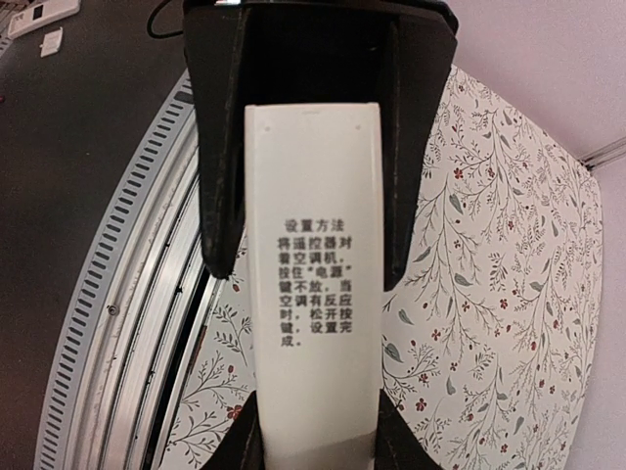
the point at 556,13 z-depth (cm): 37.7
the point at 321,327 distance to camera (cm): 6.8
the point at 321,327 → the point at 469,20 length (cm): 63.3
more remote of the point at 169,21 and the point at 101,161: point at 169,21
